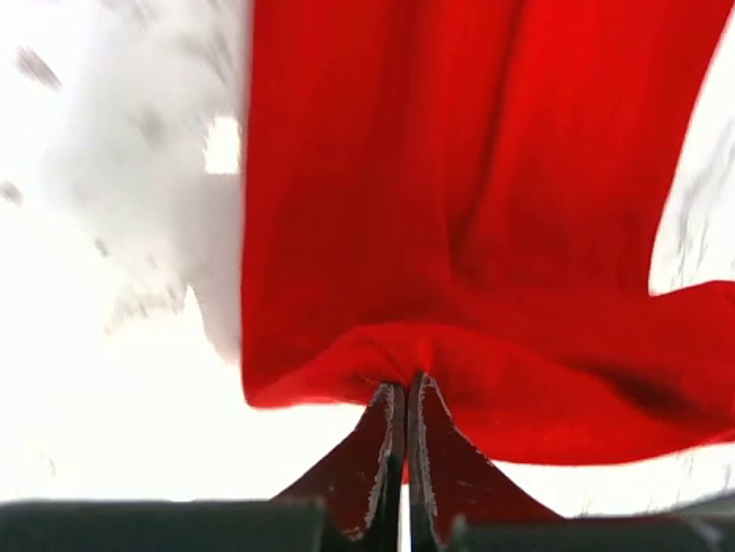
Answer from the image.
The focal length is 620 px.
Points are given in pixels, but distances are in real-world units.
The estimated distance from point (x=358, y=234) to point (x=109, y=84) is 9.0cm.
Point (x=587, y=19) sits 24.5cm from the camera.
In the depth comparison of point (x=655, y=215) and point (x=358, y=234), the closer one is point (x=358, y=234).
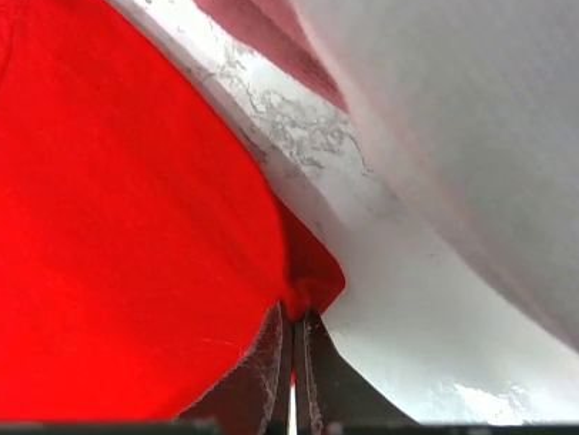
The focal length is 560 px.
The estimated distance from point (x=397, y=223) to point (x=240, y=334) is 6.1cm.
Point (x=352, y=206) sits 14.2cm from the camera.
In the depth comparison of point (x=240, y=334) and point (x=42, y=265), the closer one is point (x=240, y=334).
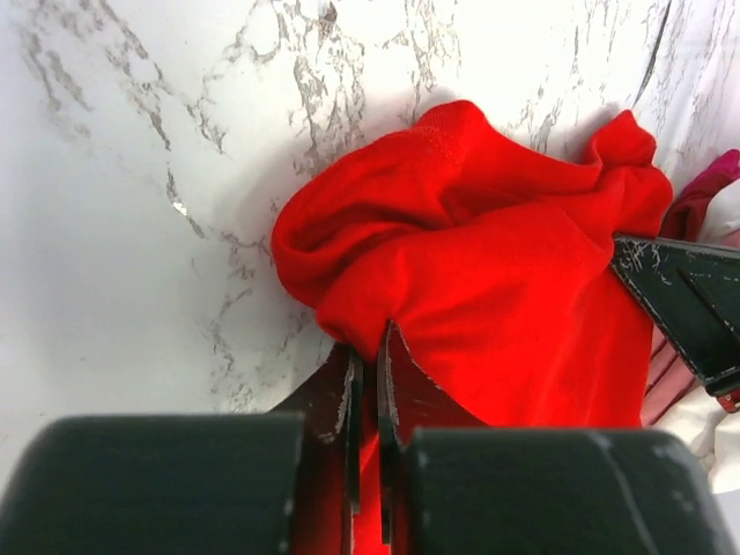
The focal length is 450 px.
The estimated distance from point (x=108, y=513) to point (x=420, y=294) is 11.0cm.
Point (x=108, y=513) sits 3.0cm from the camera.
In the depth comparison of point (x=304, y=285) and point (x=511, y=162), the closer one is point (x=304, y=285).
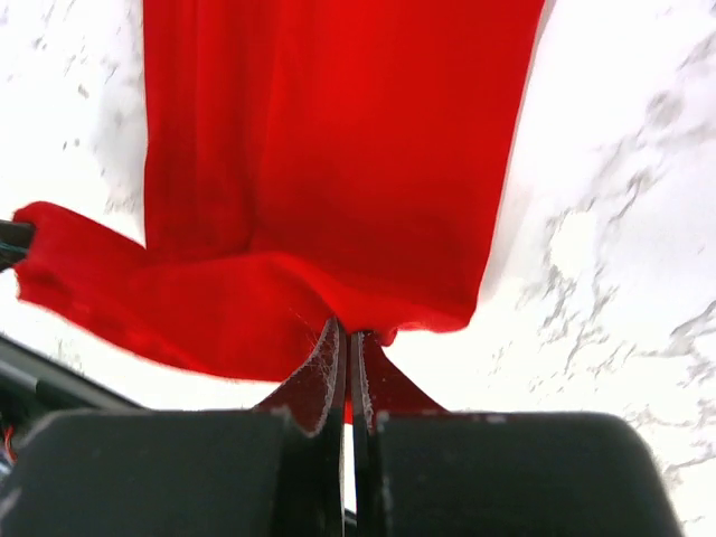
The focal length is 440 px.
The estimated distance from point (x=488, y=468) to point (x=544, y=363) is 21.8cm.
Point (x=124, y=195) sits 28.9cm from the camera.
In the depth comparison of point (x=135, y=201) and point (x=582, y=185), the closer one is point (x=582, y=185).
